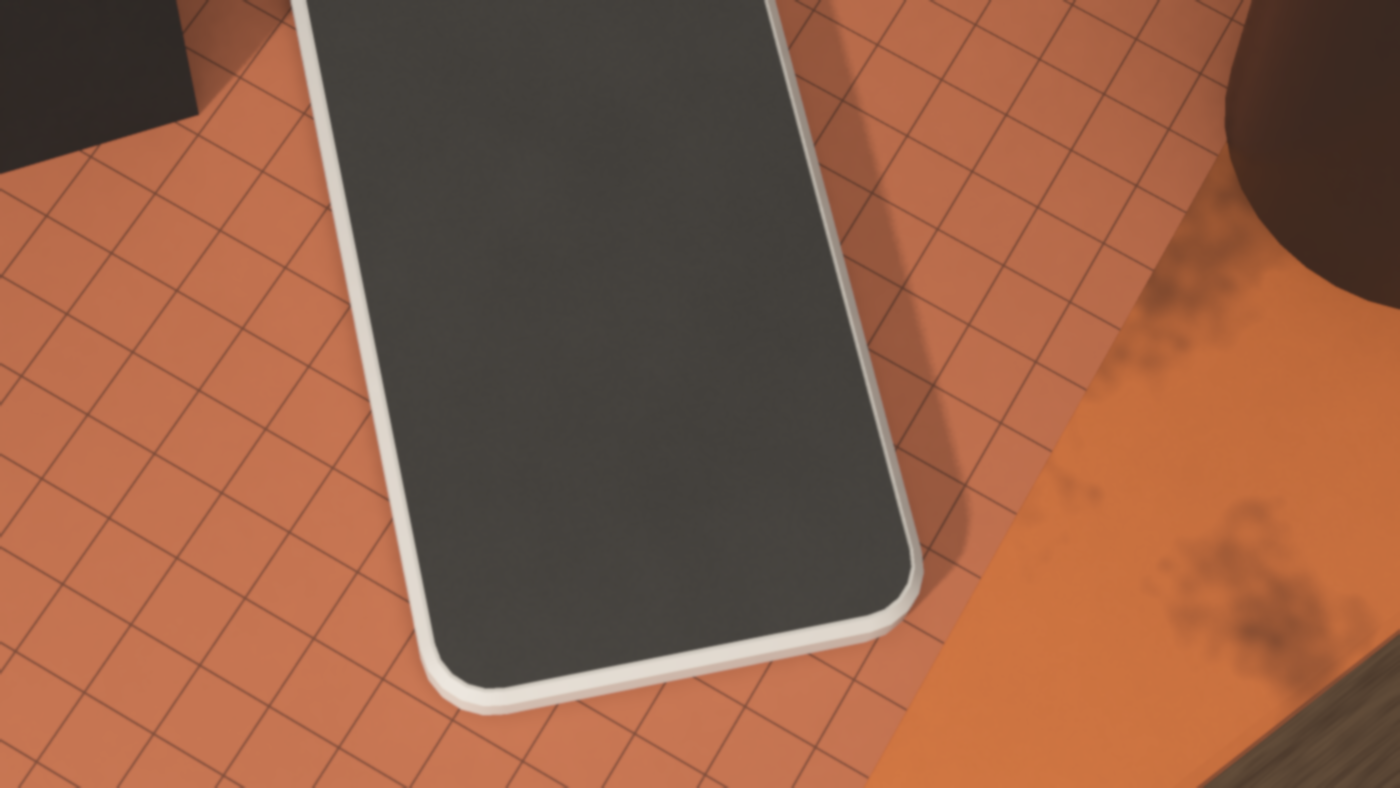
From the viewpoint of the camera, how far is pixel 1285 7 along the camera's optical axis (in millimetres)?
377

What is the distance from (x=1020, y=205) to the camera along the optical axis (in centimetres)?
41.9

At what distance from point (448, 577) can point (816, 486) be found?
54 millimetres

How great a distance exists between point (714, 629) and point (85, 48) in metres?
0.120

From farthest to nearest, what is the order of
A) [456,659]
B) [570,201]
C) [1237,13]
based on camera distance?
[1237,13]
[570,201]
[456,659]

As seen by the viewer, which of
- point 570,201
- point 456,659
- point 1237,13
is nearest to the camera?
point 456,659

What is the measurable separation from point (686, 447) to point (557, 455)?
1.8 cm

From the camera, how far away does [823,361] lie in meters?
0.398

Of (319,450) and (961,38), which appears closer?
(319,450)

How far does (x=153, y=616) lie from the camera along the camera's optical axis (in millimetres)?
385

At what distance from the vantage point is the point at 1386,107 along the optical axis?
0.362 m

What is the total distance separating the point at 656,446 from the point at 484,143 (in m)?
0.054

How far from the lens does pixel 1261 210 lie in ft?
1.373

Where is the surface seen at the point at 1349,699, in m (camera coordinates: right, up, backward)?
(0.266, -0.125, -1.121)

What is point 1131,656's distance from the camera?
395mm

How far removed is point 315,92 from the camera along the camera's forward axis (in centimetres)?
40.8

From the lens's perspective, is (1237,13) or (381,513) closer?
(381,513)

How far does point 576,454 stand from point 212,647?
0.058 meters

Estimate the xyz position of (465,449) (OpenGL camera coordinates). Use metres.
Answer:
(-0.033, -0.008, -0.389)

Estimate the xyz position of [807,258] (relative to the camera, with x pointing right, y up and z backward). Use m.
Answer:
(0.016, 0.020, -0.404)

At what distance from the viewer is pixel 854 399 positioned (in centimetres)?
39.6
